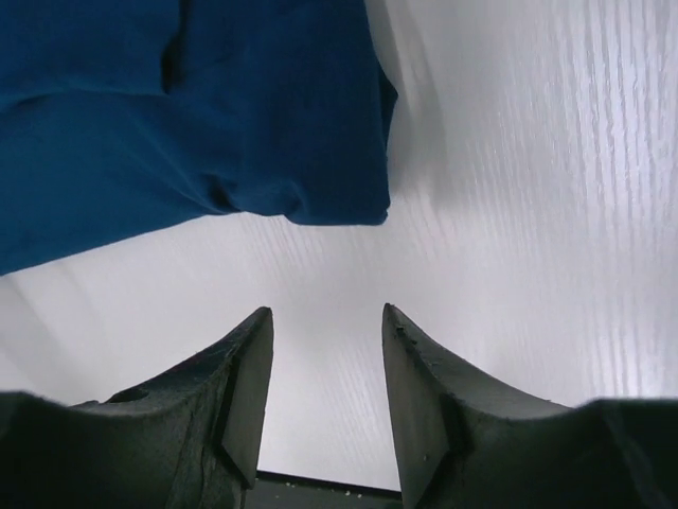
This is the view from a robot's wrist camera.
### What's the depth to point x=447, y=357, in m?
0.097

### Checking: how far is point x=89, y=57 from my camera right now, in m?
0.191

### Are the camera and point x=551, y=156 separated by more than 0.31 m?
No.

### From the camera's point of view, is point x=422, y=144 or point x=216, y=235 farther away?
point x=216, y=235

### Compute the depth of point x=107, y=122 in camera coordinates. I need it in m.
0.213

